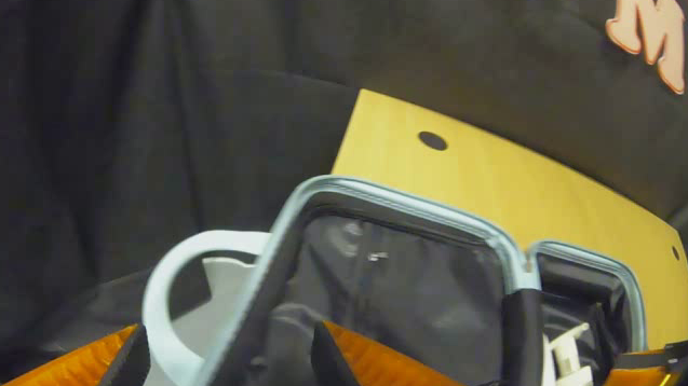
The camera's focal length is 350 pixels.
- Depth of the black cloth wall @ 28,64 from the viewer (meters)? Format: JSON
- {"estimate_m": 0.277}
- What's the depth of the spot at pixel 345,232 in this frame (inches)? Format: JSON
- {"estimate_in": 11.3}
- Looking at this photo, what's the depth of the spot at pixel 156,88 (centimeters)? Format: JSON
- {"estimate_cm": 53.9}
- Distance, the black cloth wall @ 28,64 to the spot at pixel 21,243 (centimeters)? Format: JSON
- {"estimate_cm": 33.2}
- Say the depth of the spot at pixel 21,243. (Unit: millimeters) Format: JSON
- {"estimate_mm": 365}
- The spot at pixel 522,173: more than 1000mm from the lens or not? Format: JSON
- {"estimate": false}
